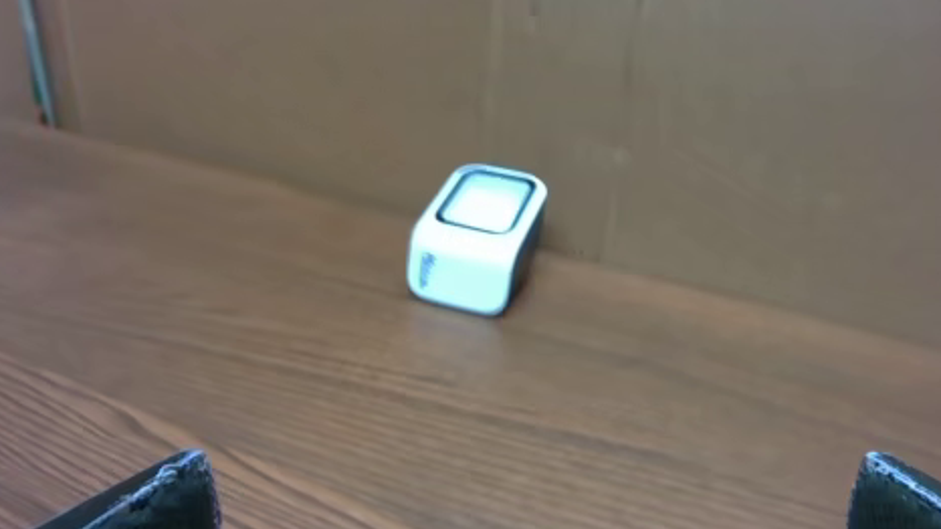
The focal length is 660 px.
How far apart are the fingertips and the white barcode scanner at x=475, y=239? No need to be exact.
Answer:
About 44 cm
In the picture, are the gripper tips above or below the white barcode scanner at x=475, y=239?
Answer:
Below
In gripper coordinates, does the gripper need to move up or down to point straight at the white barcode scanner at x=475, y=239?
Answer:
Down
